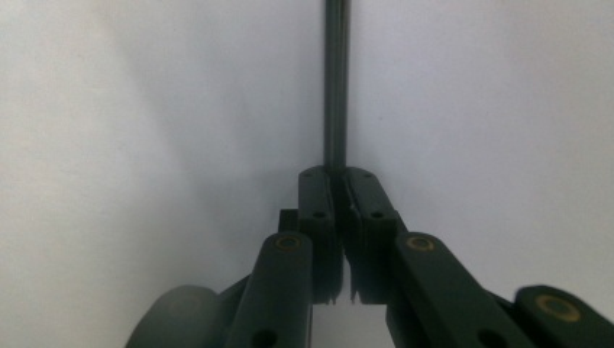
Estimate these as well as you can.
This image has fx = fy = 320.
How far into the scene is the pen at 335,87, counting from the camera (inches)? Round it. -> Approx. 4 inches.
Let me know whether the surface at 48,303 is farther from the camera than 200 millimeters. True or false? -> False.
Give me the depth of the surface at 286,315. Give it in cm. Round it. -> Approx. 5 centimeters.
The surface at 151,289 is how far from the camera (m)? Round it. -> Approx. 0.12 meters.
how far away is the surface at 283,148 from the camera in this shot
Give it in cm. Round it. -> Approx. 11 centimeters.
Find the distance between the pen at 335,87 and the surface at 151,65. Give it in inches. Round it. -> Approx. 2 inches.
